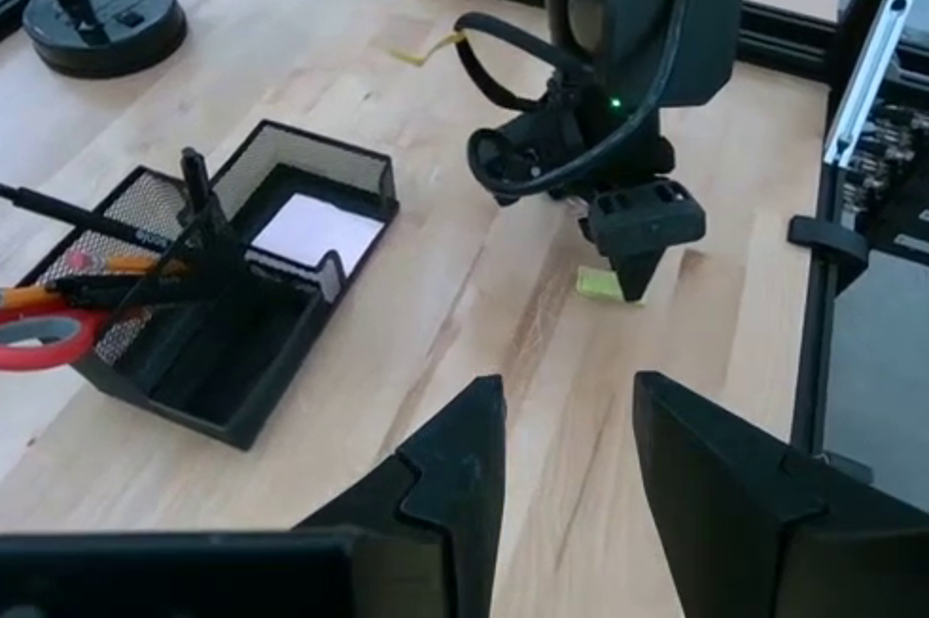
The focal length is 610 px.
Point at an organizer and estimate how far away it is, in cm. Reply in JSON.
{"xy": [197, 361], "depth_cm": 37.9}
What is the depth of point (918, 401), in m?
1.340
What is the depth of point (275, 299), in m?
0.409
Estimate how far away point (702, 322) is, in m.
0.424
